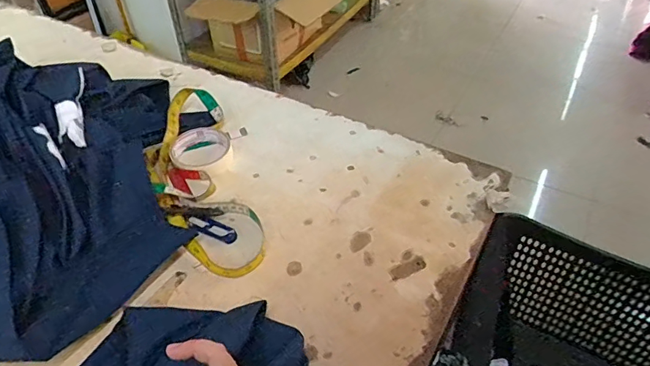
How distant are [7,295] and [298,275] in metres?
0.283

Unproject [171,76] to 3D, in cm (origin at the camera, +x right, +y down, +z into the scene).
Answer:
(-26.9, -18.7, 80.6)

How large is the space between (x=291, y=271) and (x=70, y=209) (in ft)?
0.874

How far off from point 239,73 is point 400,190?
1.487 m

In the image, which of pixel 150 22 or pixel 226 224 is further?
pixel 150 22

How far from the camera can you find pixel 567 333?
117.9 cm

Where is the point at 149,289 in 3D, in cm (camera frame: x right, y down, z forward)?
(-19.3, 11.7, 50.3)

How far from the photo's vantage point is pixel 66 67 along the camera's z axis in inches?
25.63

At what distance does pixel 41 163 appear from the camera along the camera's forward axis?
1.815 ft

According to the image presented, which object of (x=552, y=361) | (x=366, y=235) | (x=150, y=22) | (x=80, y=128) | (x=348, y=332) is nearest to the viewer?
(x=348, y=332)

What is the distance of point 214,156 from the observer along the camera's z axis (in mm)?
648

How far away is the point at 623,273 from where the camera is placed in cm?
100.8

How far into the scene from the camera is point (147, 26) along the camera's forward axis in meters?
2.025

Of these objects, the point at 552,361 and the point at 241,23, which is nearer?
the point at 552,361

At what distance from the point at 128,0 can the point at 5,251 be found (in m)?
1.837

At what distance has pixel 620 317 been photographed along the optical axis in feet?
3.531

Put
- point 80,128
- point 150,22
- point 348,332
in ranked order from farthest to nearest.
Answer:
1. point 150,22
2. point 80,128
3. point 348,332

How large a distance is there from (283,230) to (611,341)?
99.4 centimetres

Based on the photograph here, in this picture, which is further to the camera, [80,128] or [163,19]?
[163,19]

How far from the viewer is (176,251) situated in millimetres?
536

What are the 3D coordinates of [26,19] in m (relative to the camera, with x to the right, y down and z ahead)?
(-0.616, -0.338, 0.949)

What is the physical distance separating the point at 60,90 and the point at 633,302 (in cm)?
119.6

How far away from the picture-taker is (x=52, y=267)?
1.590ft
